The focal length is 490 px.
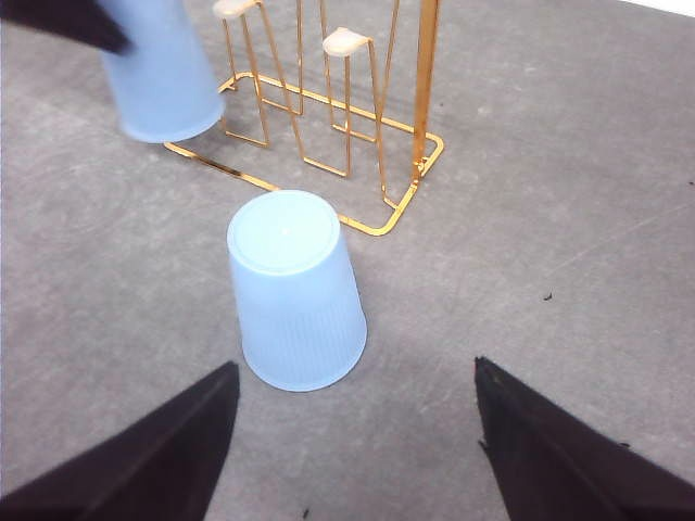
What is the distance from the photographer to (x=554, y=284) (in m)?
0.35

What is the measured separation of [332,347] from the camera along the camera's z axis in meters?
0.29

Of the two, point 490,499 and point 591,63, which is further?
point 591,63

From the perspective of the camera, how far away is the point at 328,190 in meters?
0.41

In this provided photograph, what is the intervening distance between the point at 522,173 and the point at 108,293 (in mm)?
339

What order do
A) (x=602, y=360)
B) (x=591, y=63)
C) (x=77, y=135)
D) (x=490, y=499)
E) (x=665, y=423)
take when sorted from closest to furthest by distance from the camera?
(x=490, y=499)
(x=665, y=423)
(x=602, y=360)
(x=77, y=135)
(x=591, y=63)

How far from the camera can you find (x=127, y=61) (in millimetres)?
338

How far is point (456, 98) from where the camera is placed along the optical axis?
48.1 cm

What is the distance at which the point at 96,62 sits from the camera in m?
0.53

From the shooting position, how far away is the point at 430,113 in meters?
0.47

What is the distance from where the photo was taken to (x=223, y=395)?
0.11 metres

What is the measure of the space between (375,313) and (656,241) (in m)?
0.22

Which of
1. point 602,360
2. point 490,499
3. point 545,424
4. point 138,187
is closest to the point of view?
point 545,424

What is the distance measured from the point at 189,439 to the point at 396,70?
1.586ft

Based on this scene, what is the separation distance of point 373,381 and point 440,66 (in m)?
0.35

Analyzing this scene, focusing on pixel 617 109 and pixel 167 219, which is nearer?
pixel 167 219

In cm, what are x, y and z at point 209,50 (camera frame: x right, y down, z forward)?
(-16.1, -22.7, 53.8)

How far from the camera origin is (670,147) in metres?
0.43

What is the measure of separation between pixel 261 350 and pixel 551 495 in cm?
21.6

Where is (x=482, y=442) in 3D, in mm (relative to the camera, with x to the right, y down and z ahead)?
(73, 106, 286)

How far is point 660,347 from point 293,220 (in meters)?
0.25

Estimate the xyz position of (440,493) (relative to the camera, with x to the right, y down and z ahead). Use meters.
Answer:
(0.046, 0.128, 0.270)
